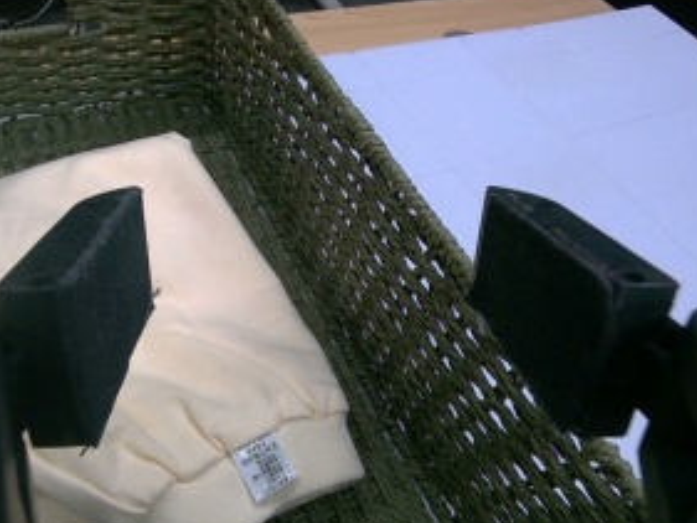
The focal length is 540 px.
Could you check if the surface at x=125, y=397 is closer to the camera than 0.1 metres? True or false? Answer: False.
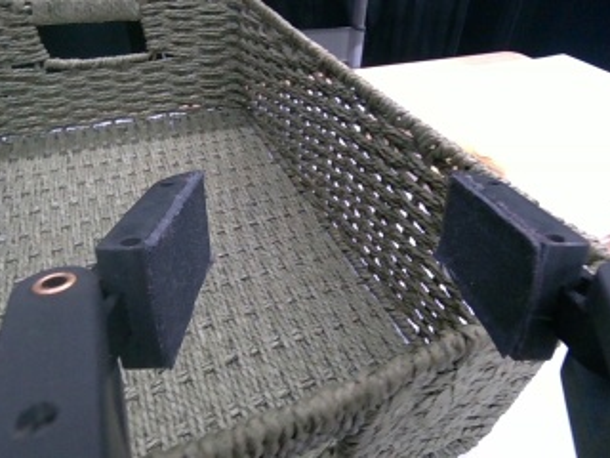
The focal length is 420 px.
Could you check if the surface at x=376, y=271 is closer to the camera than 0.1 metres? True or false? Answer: False.
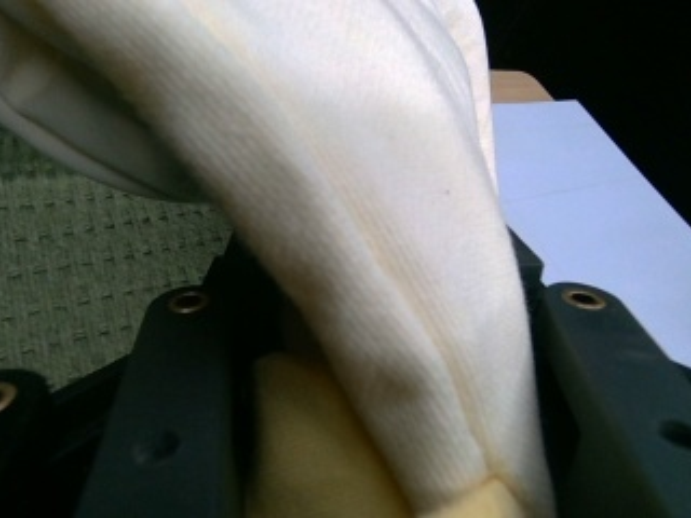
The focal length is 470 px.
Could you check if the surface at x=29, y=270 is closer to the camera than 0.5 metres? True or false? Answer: True.
